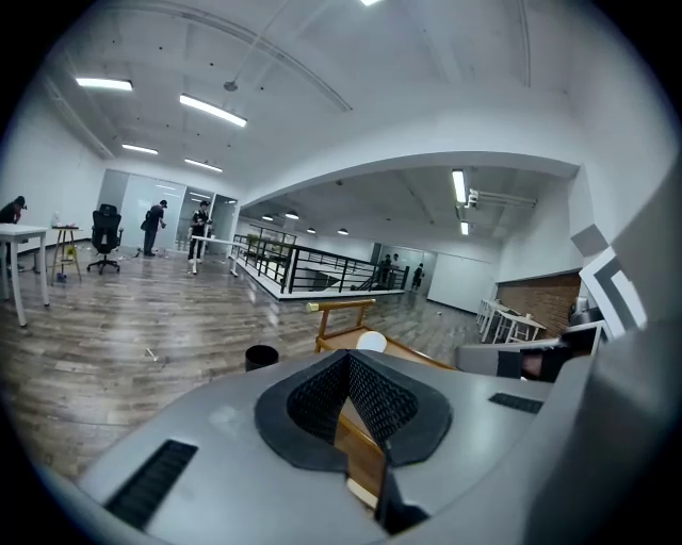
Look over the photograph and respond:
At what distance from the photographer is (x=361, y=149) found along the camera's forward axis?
178.1 cm

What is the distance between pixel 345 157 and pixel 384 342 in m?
2.30

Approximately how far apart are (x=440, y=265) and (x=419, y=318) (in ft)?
9.41

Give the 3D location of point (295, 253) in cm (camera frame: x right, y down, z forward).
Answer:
(-89.1, -33.4, 281.4)

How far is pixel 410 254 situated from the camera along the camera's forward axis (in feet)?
18.80

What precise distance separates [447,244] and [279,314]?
5752mm

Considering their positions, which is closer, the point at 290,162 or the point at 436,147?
the point at 436,147

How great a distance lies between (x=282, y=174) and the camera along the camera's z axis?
10.496ft

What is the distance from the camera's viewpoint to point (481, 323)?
12.429 ft

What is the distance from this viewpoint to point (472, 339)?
2.66 m

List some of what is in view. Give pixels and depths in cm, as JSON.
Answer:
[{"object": "low wooden rack", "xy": [339, 321], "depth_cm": 240.7}]

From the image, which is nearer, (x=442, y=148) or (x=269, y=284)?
(x=442, y=148)

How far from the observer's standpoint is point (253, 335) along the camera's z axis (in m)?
1.47

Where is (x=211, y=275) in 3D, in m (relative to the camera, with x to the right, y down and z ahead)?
(-2.941, 0.059, 2.964)

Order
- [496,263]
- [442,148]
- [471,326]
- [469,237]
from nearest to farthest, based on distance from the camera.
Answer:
[442,148], [471,326], [496,263], [469,237]

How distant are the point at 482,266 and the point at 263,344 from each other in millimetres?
6287

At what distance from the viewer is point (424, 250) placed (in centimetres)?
551.8

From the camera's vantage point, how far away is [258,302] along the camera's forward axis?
7.626 feet
